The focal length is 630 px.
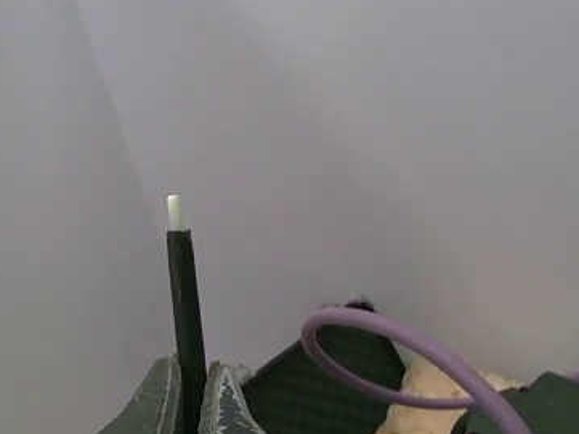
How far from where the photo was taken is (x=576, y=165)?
30.00 inches

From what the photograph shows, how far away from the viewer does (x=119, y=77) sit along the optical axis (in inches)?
37.78

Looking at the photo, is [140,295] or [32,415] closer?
[32,415]

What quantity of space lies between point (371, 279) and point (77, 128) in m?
0.492

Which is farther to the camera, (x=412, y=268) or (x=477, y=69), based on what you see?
(x=412, y=268)

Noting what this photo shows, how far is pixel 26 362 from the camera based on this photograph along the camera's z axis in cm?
79.8

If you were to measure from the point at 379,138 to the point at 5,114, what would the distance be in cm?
49.0

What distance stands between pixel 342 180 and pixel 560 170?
0.272 m

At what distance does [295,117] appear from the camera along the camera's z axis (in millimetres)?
876

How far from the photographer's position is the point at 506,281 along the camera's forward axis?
863mm

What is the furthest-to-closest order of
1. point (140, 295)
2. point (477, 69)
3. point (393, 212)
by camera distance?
point (140, 295) > point (393, 212) > point (477, 69)

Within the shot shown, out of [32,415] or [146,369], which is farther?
[146,369]

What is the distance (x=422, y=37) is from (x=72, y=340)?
618mm

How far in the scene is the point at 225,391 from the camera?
0.377 ft

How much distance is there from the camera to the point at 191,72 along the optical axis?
2.977ft

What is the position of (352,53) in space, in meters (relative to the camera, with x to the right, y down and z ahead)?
(0.076, -0.202, 0.806)

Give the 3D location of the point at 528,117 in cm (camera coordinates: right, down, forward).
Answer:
(27.4, -11.3, 75.9)

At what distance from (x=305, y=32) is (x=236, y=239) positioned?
35.0cm

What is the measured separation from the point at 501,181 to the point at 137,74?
0.538m

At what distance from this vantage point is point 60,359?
2.796ft

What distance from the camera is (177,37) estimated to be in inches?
35.09

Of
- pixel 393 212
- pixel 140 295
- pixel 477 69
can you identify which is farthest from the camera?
pixel 140 295

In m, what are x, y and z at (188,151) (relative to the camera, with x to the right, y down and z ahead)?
(-0.158, -0.101, 0.971)
